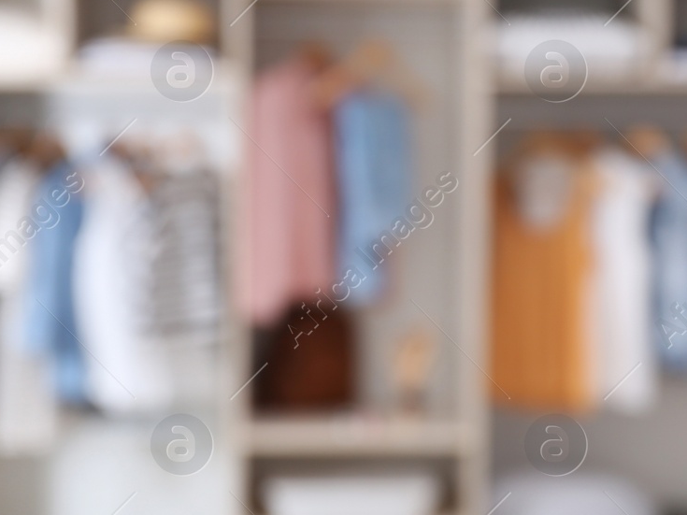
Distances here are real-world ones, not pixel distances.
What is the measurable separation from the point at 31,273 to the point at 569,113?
1499 mm

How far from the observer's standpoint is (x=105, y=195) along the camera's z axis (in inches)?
115

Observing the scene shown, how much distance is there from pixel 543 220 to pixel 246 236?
75cm

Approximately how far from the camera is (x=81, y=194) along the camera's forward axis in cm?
298

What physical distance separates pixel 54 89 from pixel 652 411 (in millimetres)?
1872

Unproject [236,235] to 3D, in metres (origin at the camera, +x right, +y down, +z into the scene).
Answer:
(-0.26, -0.05, 2.94)

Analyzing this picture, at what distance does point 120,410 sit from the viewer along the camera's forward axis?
122 inches

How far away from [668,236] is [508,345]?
48 cm

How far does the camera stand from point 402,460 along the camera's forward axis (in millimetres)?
3253

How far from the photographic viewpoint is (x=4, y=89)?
3.29 m

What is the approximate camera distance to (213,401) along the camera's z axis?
10.9ft

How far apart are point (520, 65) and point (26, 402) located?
147cm

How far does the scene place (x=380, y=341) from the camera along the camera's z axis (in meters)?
3.39

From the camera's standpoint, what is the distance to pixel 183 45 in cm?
297

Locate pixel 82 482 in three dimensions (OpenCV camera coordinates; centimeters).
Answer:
(-73, 63, 337)

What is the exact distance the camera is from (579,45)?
293cm

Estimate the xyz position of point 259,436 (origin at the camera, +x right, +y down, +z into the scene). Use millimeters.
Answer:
(-207, 443, 2960)

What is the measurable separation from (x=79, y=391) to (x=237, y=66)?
88cm
